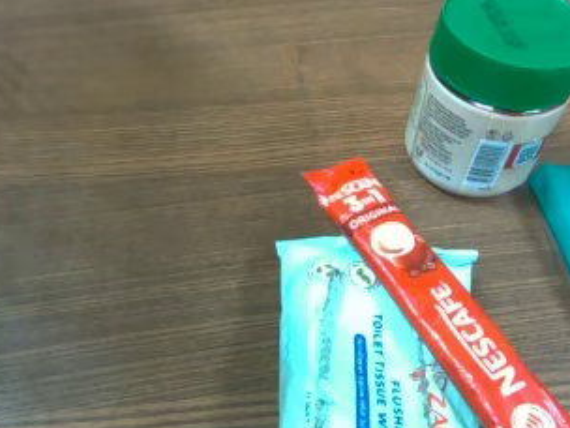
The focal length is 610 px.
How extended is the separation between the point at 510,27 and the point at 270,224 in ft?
0.450

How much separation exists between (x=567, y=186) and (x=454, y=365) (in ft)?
0.426

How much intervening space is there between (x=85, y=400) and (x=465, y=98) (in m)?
0.200

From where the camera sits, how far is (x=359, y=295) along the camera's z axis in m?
0.237

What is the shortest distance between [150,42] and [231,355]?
216 mm

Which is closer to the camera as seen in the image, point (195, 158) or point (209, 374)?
point (209, 374)

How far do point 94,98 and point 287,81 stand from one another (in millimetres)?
111

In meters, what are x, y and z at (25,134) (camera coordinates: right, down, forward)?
(-0.139, -0.043, 0.322)

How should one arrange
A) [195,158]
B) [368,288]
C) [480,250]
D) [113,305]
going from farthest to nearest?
[195,158] > [480,250] > [113,305] > [368,288]

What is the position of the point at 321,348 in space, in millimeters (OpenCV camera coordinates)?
(13, 48, 221)

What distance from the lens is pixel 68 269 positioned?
272mm

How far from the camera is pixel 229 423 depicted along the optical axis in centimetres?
23.3

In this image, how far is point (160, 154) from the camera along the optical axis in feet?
1.039

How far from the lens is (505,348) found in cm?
21.8

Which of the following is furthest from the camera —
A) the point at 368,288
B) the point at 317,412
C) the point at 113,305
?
the point at 113,305

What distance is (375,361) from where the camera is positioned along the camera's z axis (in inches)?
8.58

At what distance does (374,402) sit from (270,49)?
0.788 ft

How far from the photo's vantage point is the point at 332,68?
0.367 metres

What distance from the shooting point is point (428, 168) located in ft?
1.002

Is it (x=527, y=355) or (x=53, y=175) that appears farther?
(x=53, y=175)

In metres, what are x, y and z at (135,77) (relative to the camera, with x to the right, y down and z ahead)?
(-0.087, -0.080, 0.354)

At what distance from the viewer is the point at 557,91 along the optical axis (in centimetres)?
25.0

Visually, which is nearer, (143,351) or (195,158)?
(143,351)
